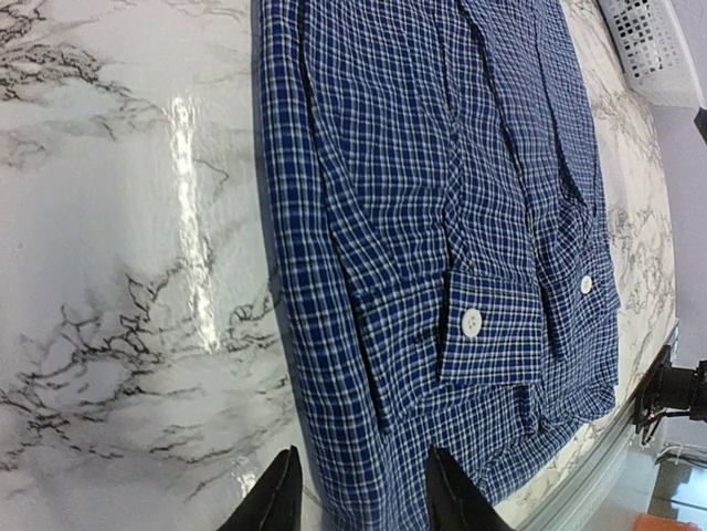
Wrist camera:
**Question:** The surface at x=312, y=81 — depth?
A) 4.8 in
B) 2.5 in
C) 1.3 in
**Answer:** A

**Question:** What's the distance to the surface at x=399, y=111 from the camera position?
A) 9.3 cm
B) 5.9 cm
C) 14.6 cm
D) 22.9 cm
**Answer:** C

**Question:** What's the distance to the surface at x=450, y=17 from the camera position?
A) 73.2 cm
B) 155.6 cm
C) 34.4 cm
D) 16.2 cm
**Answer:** D

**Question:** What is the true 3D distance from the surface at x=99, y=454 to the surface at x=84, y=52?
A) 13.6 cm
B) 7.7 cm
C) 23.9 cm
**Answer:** A

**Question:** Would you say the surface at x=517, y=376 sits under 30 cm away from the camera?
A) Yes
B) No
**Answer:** A

